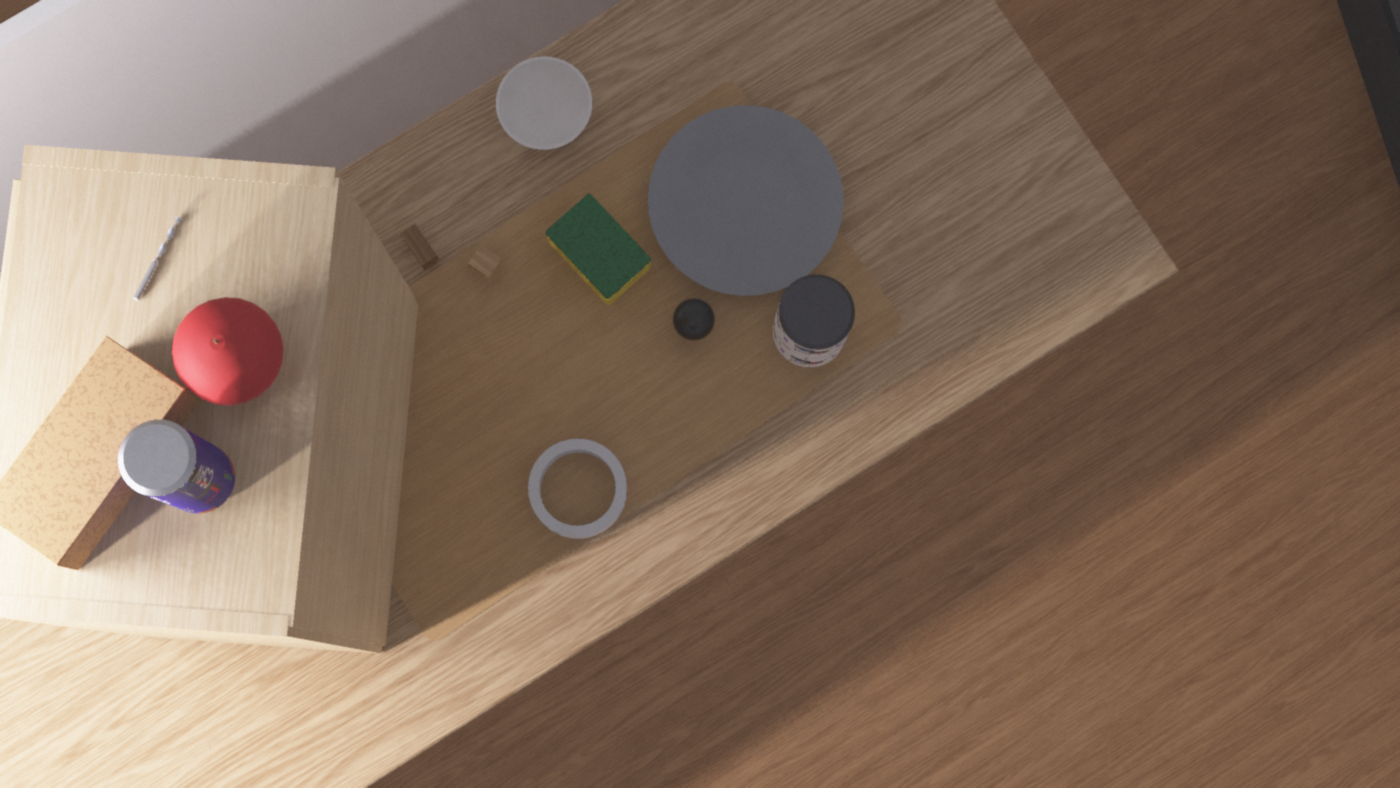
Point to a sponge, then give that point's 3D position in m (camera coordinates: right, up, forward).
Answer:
(598, 249), at (-0.102, 0.145, 1.995)

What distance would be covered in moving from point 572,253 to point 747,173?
20.2cm

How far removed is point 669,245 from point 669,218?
2.9 centimetres

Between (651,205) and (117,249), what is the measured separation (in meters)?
0.645

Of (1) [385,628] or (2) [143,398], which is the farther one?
(1) [385,628]

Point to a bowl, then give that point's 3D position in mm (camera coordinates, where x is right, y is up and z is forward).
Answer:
[544, 103], at (-160, 300, 2055)

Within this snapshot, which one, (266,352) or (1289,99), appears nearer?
(266,352)

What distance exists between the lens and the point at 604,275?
1.991 metres

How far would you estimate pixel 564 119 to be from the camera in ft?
6.734

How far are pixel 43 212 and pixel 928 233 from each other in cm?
90.2

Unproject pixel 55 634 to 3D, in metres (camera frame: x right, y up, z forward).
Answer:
(-0.636, -0.237, 1.967)

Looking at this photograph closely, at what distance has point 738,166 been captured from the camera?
2.045 m

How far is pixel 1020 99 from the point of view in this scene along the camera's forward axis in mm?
2068

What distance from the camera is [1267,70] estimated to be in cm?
288.9

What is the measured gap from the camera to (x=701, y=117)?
203.8 centimetres

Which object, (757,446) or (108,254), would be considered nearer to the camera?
(108,254)

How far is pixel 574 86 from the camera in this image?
205.1 centimetres

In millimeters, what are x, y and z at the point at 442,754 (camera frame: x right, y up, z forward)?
(-351, -492, 2719)

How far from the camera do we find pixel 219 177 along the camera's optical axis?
1530mm
